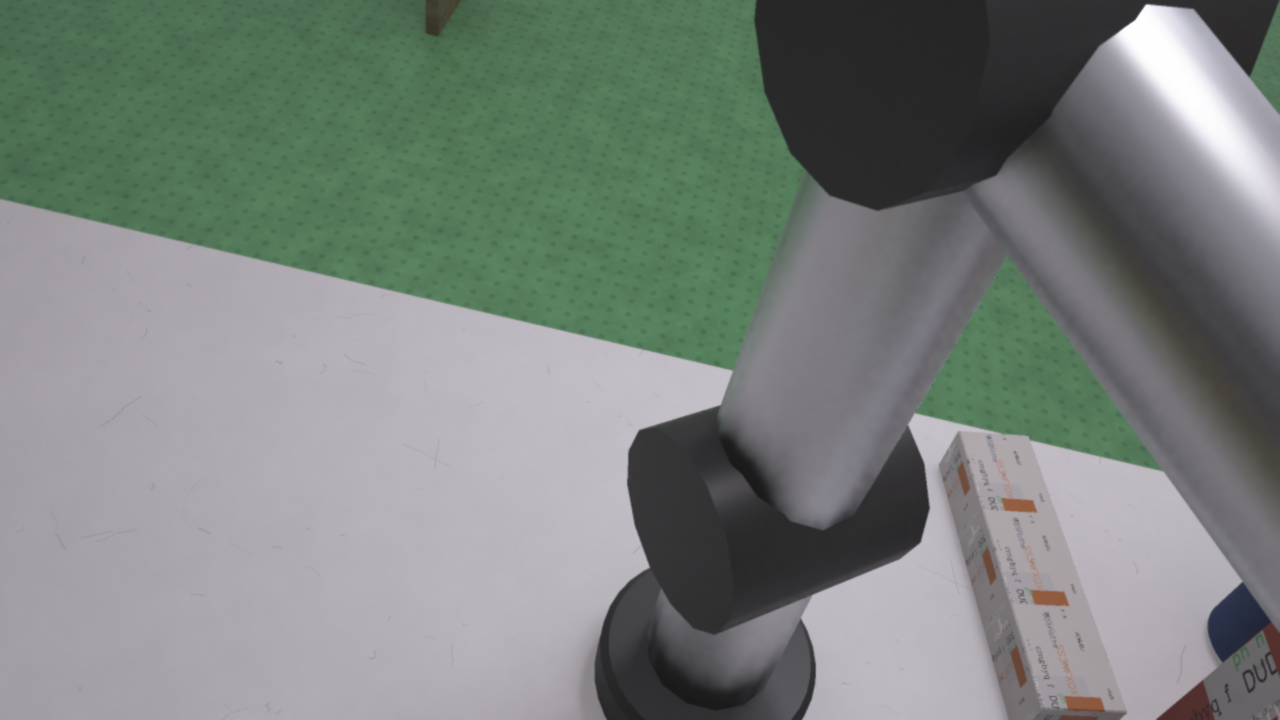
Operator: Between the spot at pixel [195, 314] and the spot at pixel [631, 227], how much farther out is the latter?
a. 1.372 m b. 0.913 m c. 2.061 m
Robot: a. 1.372 m
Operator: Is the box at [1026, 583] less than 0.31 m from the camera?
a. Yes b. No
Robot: b. No
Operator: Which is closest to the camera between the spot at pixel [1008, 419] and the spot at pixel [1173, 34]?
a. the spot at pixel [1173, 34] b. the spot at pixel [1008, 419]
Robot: a. the spot at pixel [1173, 34]
